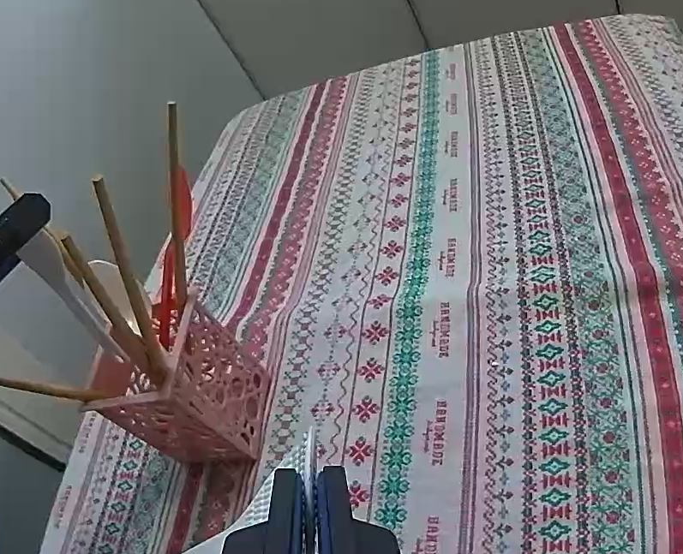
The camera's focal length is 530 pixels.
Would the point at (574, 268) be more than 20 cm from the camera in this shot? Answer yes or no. yes
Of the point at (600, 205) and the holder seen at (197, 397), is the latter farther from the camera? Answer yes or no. no
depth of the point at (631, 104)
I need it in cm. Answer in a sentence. Looking through the camera, the point at (631, 104) is about 42.0 cm away.
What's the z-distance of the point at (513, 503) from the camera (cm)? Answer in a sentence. In camera coordinates, the point at (513, 503) has a depth of 25.5 cm.
